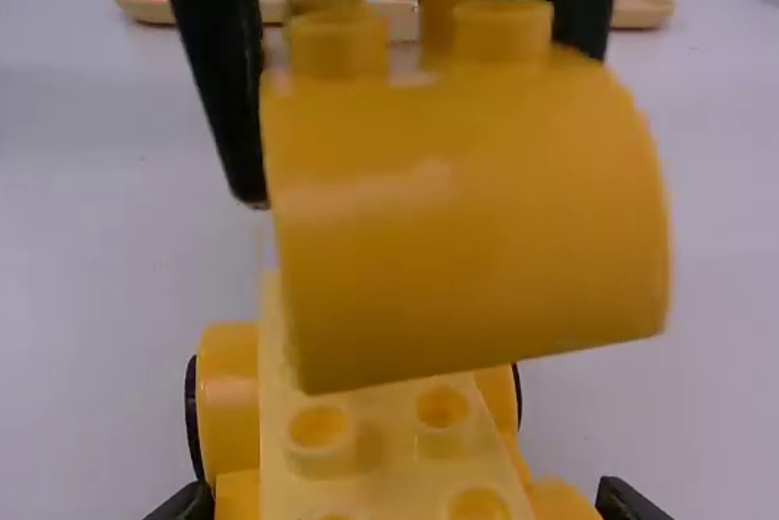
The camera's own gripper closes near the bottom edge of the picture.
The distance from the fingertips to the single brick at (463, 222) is 0.063 m.
